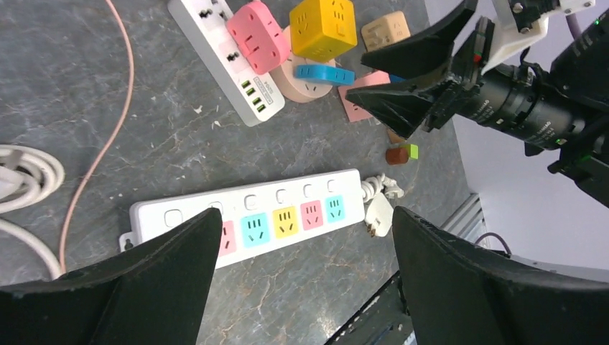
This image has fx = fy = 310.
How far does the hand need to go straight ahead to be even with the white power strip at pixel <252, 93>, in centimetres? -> 21.6 cm.
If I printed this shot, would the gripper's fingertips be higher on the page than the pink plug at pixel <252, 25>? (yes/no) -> No.
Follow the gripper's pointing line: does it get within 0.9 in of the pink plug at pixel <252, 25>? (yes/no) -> No.
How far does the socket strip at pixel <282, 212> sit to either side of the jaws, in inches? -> 1.1 in left.
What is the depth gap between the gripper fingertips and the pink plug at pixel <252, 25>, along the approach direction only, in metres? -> 0.231 m.
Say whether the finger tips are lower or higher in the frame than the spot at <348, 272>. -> Higher.
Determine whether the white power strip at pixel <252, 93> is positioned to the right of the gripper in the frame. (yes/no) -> No.
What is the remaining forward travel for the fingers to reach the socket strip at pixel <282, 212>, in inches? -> 4.7 in.
